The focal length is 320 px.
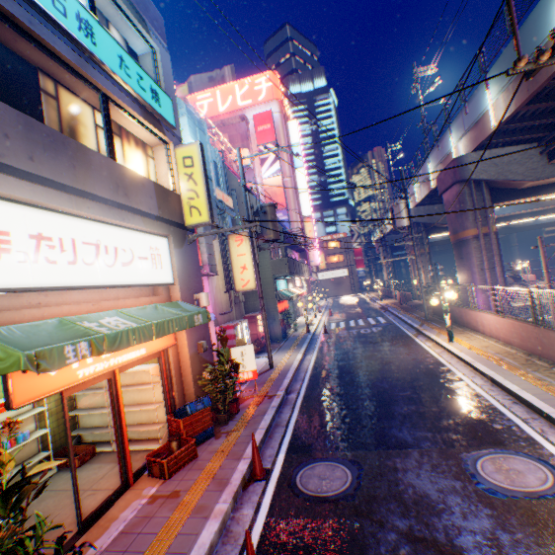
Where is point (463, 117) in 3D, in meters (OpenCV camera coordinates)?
(10.39, -8.99, 17.96)

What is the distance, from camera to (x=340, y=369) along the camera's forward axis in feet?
42.6

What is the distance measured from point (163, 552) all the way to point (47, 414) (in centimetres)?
484

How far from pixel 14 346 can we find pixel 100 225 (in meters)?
3.09

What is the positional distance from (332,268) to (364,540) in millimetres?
63289

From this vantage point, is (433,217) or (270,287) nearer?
(270,287)

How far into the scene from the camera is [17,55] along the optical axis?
5555 mm

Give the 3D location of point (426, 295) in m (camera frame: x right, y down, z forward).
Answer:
(13.94, 1.70, 30.11)

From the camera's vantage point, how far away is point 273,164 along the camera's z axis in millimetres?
42300

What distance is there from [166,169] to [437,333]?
14.5 metres

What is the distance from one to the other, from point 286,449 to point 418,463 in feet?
9.07

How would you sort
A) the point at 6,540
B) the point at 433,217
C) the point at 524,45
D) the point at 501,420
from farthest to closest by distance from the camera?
the point at 433,217, the point at 524,45, the point at 501,420, the point at 6,540

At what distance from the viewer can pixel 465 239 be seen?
1875cm

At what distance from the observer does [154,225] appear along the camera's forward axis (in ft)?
25.9

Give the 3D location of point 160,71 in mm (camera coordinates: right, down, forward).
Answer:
(-3653, -6410, 9731)

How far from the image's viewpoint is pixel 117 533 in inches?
197

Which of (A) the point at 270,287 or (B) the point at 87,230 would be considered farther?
(A) the point at 270,287

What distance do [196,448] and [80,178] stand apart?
241 inches

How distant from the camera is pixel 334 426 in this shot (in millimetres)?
8114

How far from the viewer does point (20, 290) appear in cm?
441

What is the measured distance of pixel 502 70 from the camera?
45.2 feet

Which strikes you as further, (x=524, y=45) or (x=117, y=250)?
(x=524, y=45)

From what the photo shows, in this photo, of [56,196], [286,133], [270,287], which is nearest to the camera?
[56,196]
